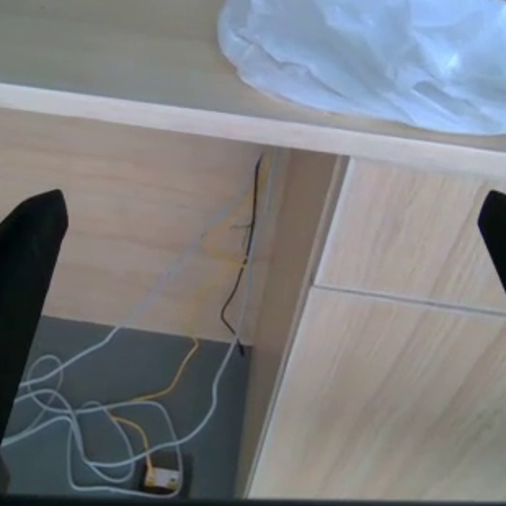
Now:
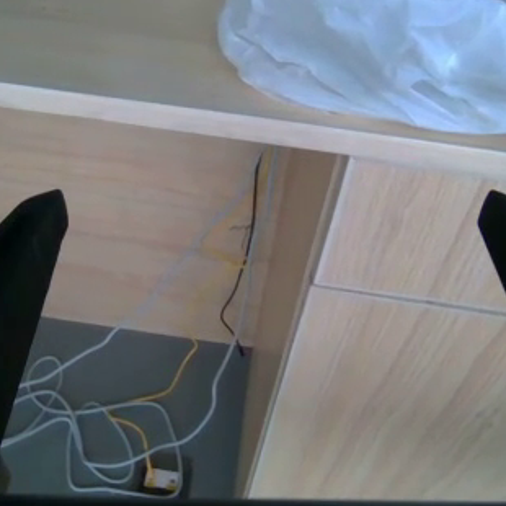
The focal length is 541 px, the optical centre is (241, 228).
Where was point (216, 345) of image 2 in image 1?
[216, 344]
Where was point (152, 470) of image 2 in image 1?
[153, 469]
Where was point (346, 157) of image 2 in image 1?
[347, 158]
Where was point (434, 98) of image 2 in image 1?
[436, 99]
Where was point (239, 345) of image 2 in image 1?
[239, 344]
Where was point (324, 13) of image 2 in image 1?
[324, 13]
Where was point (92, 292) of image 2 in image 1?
[92, 291]
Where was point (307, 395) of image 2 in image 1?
[308, 396]
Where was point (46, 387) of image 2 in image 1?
[46, 386]
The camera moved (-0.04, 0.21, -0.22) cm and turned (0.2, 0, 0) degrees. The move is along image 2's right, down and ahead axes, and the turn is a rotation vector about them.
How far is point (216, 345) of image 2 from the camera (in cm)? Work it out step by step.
Same point in image 1: (216, 344)
Lens distortion: small
With the camera's turn undone = (216, 344) rotated by (-0.2, 0, 0) degrees = (216, 346)
Disparity in y = 346 - 345 = 1 px, too small to triangulate
Depth ≈ 128.4 cm
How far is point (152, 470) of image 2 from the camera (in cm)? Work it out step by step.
Same point in image 1: (153, 469)
Lens distortion: small
With the camera's turn undone = (153, 469) rotated by (-0.2, 0, 0) degrees = (153, 471)
Disparity in x = 153 - 152 = 1 px, too small to triangulate
Depth ≈ 109.5 cm
